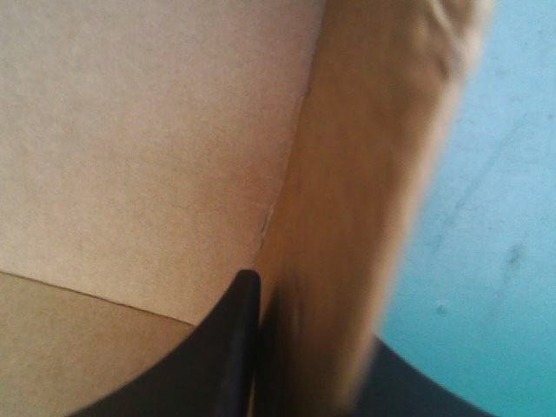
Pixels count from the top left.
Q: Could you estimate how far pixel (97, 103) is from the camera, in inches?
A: 7.2 inches
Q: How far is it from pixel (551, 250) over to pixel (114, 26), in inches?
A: 7.8 inches
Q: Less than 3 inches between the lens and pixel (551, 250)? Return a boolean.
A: False
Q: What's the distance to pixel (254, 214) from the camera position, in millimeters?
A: 185 millimeters
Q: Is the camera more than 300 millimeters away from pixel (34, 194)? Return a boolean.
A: False
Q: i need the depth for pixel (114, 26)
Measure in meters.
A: 0.175 meters
